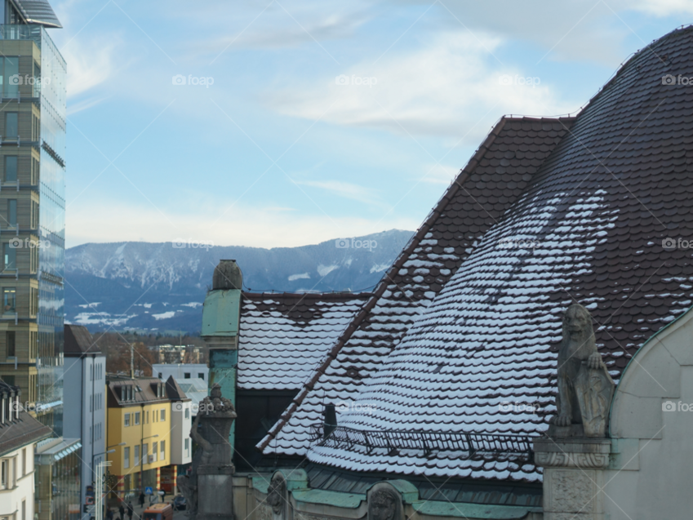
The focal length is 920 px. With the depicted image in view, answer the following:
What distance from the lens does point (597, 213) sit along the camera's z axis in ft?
48.6

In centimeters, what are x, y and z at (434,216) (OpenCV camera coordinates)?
(180, -88, 1868)

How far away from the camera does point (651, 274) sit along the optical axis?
13225mm

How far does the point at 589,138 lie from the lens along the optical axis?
16968 mm

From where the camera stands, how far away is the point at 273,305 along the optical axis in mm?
20693

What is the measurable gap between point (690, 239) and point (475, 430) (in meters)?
4.23

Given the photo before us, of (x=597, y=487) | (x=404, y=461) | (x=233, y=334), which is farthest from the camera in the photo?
(x=233, y=334)

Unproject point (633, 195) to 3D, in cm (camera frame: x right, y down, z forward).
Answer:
(457, -103, 1465)

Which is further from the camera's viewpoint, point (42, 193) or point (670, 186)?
point (42, 193)

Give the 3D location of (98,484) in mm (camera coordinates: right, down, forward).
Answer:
(-19334, 17489, 71247)

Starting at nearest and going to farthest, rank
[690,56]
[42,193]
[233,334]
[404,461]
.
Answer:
1. [404,461]
2. [690,56]
3. [233,334]
4. [42,193]

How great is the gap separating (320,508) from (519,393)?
3.45 meters

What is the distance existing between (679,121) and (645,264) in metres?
3.25

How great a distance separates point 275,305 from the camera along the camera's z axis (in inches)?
815

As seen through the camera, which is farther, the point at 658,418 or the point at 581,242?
the point at 581,242

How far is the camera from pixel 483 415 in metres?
13.1

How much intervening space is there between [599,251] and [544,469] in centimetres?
469

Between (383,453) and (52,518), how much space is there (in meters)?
44.1

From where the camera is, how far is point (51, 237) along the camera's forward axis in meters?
55.7

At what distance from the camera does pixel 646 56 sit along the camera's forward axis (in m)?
17.3

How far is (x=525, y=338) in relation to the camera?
13800 mm

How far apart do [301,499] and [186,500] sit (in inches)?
179

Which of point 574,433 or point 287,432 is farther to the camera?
point 287,432
